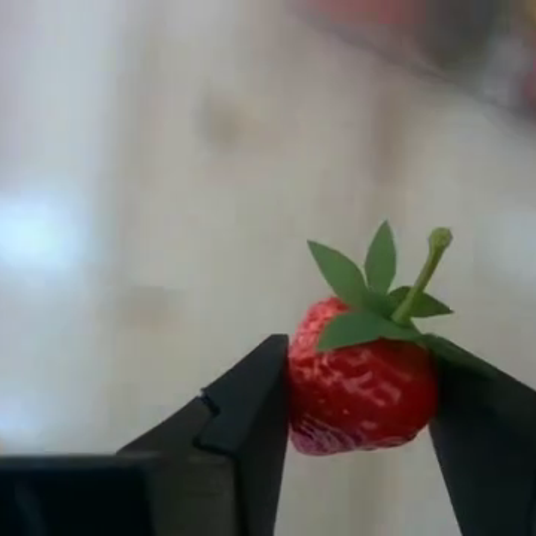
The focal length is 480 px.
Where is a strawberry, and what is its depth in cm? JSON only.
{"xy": [364, 386], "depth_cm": 8.6}
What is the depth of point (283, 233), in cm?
17.4
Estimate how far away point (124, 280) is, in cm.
19.0
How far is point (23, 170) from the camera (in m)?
0.209
